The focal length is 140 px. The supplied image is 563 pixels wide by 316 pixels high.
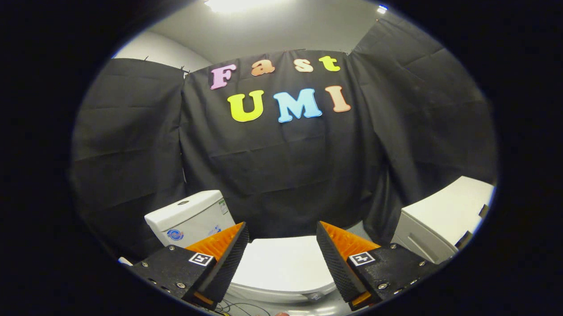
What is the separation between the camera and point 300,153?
3.647 feet

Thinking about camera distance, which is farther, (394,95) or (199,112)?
(199,112)

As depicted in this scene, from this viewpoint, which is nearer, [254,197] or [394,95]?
[394,95]

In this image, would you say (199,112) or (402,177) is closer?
(402,177)

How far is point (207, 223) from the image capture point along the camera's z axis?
0.469m

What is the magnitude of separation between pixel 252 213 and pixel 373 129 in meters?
1.330

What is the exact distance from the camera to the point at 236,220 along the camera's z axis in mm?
1180

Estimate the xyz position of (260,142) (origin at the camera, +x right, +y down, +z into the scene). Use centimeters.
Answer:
(-16.2, -13.7, 112.1)

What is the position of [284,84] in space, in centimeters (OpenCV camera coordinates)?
(1.7, -72.7, 108.5)

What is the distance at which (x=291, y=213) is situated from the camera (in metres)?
1.151

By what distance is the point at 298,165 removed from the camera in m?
1.120

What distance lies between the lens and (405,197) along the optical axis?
691 mm

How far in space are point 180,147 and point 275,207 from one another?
107.5 cm

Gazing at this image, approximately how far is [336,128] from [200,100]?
1257 millimetres

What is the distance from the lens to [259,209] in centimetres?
116.3

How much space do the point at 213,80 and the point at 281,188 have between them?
132.9 cm

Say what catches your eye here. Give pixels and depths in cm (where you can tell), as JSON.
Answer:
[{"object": "grey floor", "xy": [246, 306]}, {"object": "white tank", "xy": [193, 217], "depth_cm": 42.0}, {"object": "white cabinet", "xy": [443, 219]}]

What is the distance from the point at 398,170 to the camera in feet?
2.510
